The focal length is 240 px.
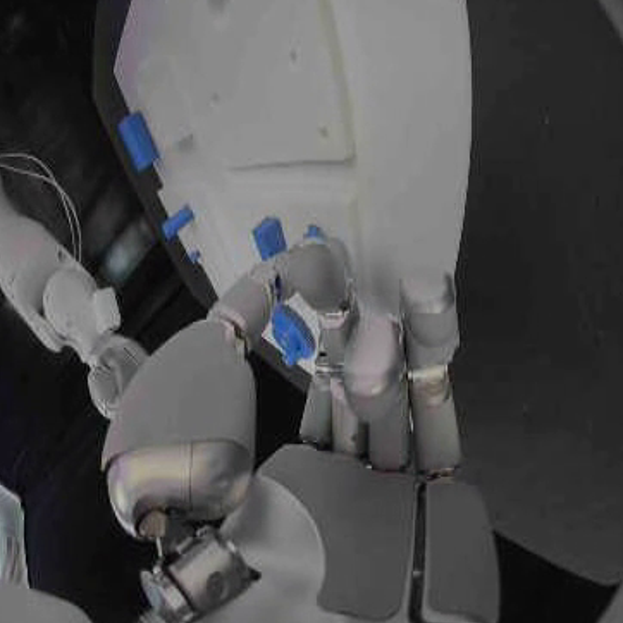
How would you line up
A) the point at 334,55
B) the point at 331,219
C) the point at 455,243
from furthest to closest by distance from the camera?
the point at 331,219 > the point at 455,243 > the point at 334,55

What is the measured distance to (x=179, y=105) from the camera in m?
0.153

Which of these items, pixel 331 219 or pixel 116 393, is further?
pixel 116 393

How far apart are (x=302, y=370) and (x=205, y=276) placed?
0.816 ft

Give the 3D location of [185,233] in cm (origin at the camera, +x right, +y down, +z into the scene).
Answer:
(-18.3, -9.3, 30.4)

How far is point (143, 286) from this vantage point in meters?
1.175

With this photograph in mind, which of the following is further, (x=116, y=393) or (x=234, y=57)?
(x=116, y=393)

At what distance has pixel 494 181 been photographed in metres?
0.072

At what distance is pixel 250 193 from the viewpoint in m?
0.159

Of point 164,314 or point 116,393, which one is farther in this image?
point 164,314

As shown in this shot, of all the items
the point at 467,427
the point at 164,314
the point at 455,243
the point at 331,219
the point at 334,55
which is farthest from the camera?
the point at 164,314

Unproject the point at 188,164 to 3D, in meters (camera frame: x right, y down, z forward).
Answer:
(-0.127, -0.125, 0.207)

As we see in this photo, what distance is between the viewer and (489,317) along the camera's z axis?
0.105 m

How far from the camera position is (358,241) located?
129mm

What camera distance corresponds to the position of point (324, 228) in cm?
13.3

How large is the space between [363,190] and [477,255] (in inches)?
2.39

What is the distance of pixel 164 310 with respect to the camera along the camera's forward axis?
1.253 metres

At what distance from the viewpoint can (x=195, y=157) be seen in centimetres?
19.0

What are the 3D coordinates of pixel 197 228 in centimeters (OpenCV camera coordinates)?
(-13.9, -8.3, 25.9)

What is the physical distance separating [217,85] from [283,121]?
5.7cm

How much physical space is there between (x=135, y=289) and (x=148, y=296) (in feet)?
0.324

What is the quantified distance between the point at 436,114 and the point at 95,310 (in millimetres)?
382

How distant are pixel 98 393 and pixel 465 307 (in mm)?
396
